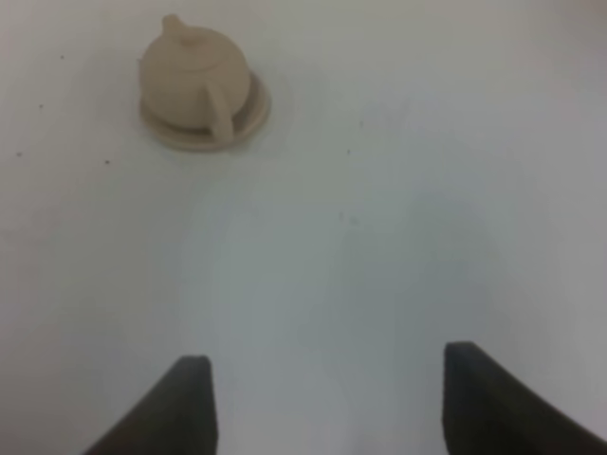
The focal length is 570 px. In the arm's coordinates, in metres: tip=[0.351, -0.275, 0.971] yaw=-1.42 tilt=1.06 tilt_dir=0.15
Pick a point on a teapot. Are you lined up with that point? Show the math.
Teapot: at (193, 69)
Going straight down, the gripper lands: below the image
Gap right in the image ≈ -0.084 m
Gap up in the image ≈ 0.318 m
Image right, in the arm's axes = (cos(yaw), sin(yaw)) = (cos(-1.42), sin(-1.42)) = (0.150, -0.989)
Image up, in the arm's axes = (-sin(yaw), cos(yaw)) = (0.989, 0.150)
Move = gap right × image right + gap up × image up = -0.084 × (0.150, -0.989) + 0.318 × (0.989, 0.150) = (0.302, 0.131) m
Goal = tip + move = (0.351, -0.275) + (0.302, 0.131) = (0.653, -0.144) m
Length of the move = √(0.302² + 0.131²) = 0.329 m
Lined up (within 0.02 m)? 0.329 ≥ 0.02, so no
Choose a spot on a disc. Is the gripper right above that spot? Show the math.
Disc: at (254, 115)
Going straight down, the gripper lands: below the image
Gap right in the image ≈ -0.043 m
Gap up in the image ≈ 0.339 m
Image right, in the arm's axes = (cos(yaw), sin(yaw)) = (cos(-1.42), sin(-1.42)) = (0.150, -0.989)
Image up, in the arm's axes = (-sin(yaw), cos(yaw)) = (0.989, 0.150)
Move = gap right × image right + gap up × image up = -0.043 × (0.150, -0.989) + 0.339 × (0.989, 0.150) = (0.329, 0.093) m
Goal = tip + move = (0.351, -0.275) + (0.329, 0.093) = (0.680, -0.182) m
Length of the move = √(0.329² + 0.093²) = 0.342 m
Lined up (within 0.02 m)? 0.342 ≥ 0.02, so no
